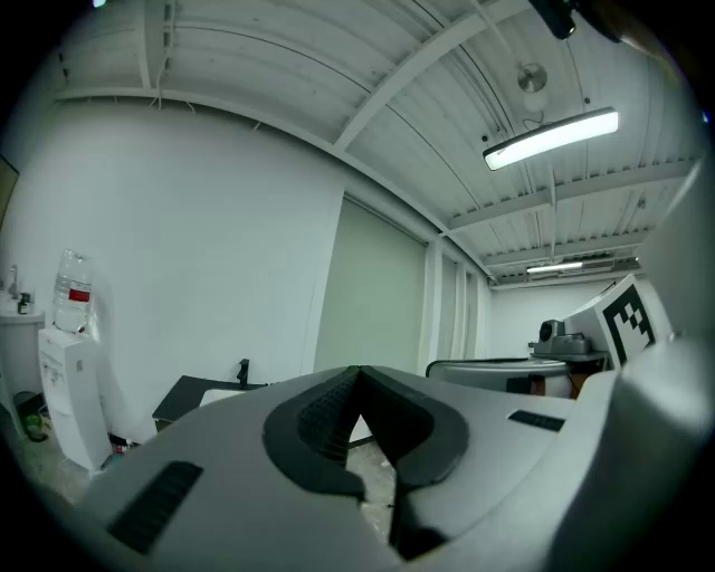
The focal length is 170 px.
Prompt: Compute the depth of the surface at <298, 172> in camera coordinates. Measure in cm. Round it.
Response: 128 centimetres

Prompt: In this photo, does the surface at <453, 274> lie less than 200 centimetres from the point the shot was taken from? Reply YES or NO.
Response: NO

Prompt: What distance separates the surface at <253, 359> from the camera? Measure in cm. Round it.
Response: 97 centimetres

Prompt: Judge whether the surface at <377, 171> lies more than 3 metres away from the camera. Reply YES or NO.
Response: NO

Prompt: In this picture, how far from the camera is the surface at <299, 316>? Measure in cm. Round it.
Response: 119 centimetres

